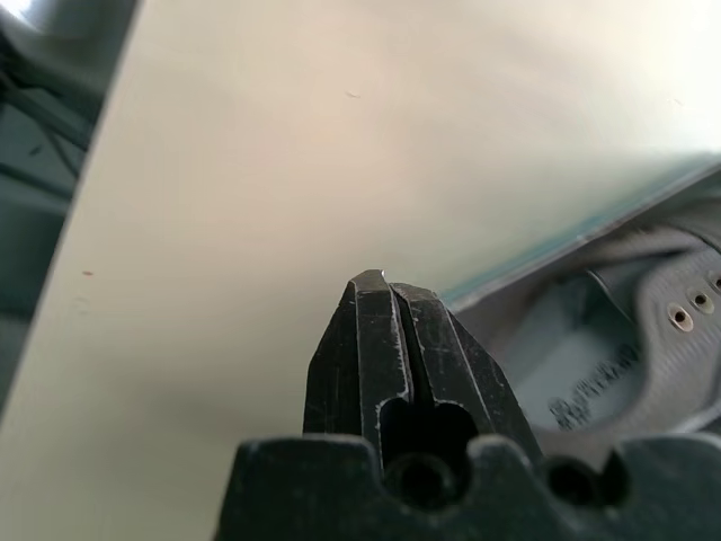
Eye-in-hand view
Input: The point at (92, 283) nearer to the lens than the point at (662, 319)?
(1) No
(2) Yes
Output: 1
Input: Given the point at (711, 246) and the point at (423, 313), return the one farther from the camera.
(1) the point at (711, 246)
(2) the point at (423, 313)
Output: 1
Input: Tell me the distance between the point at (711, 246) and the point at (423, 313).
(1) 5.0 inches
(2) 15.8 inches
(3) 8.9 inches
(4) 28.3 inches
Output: 1
